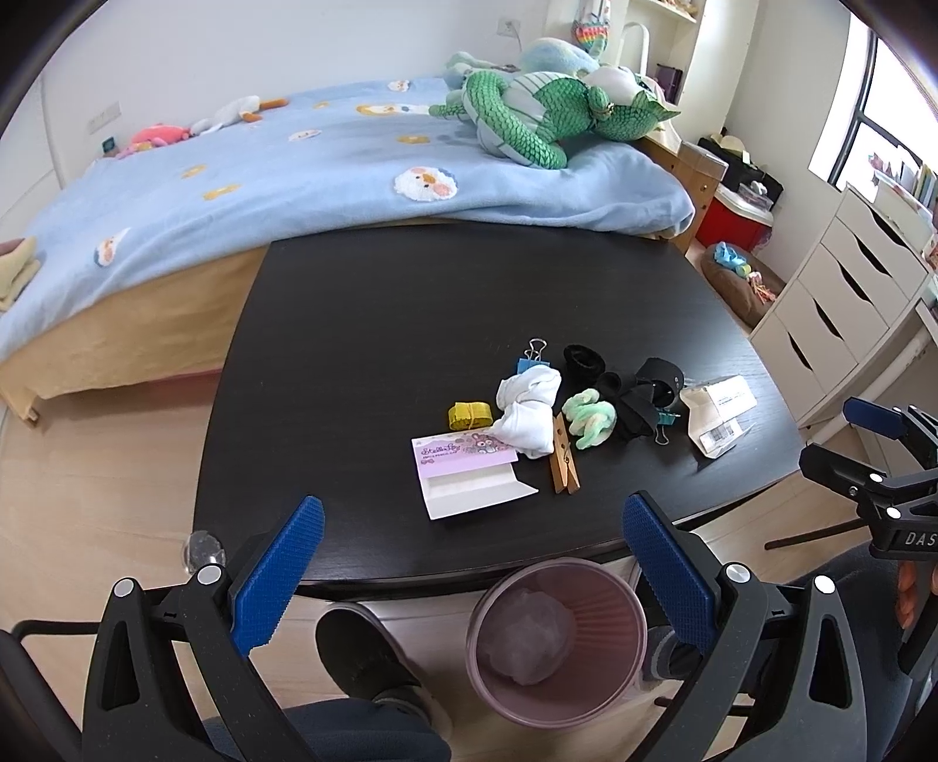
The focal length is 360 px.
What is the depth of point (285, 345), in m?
0.288
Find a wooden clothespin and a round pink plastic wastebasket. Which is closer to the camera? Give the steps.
Wooden clothespin: at (561, 459), depth ≈ 23.7 cm
Round pink plastic wastebasket: at (601, 667), depth ≈ 35.7 cm
Compare the depths: 23.7 < 35.7
Closer: wooden clothespin
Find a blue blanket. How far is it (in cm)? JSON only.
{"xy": [350, 155], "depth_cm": 50.3}
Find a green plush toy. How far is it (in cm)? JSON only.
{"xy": [522, 117], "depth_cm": 42.6}
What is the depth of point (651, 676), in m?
0.366
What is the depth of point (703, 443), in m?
0.259
